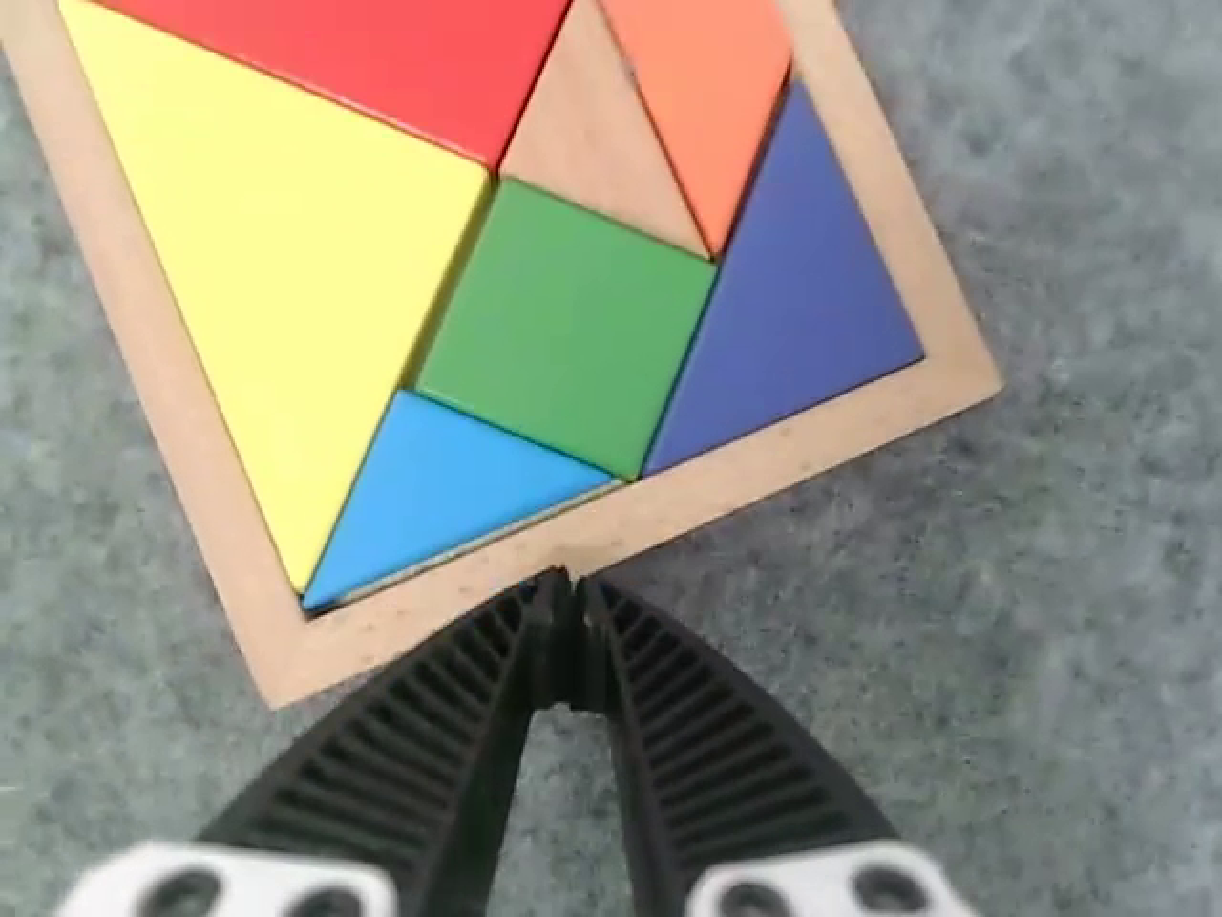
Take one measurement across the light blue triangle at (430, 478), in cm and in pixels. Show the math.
True size ≈ 2.5 cm
Edges: (395, 396), (459, 545)
Size in pixels = sqrt((459 - 395)^2 + (545 - 396)^2) = 162 px
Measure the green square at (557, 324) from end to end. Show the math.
True size ≈ 3.6 cm
Edges: (459, 283), (676, 374)
Size in pixels = sqrt((676 - 459)^2 + (374 - 283)^2) = 235 px
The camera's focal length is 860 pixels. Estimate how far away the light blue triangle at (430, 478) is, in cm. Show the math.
Distance from the camera = focal length * true size / size in pixels = 860 * 2.5 / 162 = 13.3 cm
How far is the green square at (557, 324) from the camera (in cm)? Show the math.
Distance from the camera = focal length * true size / size in pixels = 860 * 3.6 / 235 = 13.2 cm
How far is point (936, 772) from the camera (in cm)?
13.5
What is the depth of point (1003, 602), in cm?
13.9
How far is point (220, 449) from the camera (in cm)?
12.8
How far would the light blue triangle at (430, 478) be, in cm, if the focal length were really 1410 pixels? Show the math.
Distance from the camera = focal length * true size / size in pixels = 1410 * 2.5 / 162 = 21.8 cm
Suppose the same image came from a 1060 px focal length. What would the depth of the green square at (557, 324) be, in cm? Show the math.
Distance from the camera = focal length * true size / size in pixels = 1060 * 3.6 / 235 = 16.2 cm
